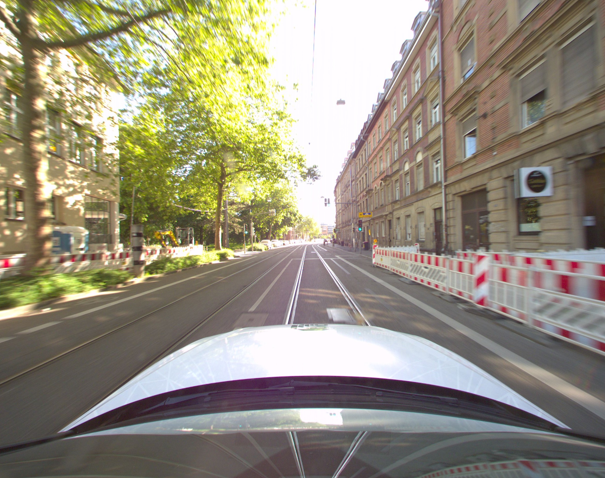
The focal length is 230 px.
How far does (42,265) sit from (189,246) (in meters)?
12.6

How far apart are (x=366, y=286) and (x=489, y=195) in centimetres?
705

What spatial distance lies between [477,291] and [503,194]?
656 cm

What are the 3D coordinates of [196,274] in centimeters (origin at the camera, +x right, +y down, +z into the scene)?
(-499, 168, 1087)

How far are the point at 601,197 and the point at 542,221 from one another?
4.34 ft

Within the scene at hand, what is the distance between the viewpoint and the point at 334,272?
10383 millimetres

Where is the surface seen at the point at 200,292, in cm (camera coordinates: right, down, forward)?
(-310, 159, 698)

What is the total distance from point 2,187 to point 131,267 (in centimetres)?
622

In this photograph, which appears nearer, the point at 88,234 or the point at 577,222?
the point at 577,222

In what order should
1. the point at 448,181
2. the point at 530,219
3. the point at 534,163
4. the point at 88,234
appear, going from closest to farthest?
the point at 534,163 < the point at 530,219 < the point at 448,181 < the point at 88,234

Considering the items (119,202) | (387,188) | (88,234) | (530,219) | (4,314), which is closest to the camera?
(4,314)

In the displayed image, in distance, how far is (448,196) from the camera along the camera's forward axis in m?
12.1

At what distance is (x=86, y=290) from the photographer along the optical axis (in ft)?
23.3

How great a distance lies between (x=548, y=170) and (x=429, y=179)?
7.27 metres

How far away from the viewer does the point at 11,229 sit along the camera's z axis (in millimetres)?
10502

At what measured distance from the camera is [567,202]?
6.65 metres

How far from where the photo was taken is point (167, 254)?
14113 mm

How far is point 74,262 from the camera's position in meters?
8.20

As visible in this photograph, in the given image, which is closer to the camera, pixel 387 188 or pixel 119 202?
pixel 119 202

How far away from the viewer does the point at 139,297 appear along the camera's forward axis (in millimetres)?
6573

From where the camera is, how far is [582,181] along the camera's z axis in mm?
6550

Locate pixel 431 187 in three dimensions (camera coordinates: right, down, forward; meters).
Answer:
(7.95, -3.12, 13.77)

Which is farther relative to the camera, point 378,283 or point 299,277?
point 299,277
